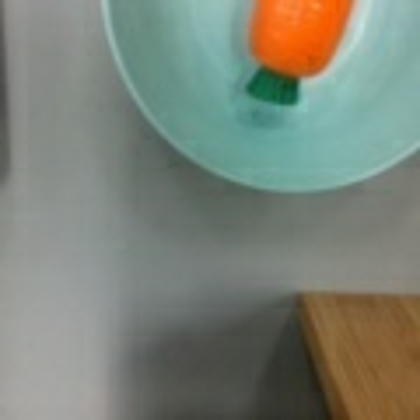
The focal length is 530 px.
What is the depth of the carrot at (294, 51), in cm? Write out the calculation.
Physical size ≈ 2.9 cm
Edges: (252, 49), (332, 53)
Size in the image = √((332 - 252)² + (53 - 49)²) = 80 px
Distance from the camera = focal length × physical size / size in the image = 530 × 2.9 / 80 = 19.2 cm
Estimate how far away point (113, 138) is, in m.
0.229
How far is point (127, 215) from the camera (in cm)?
24.1
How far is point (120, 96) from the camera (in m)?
0.224
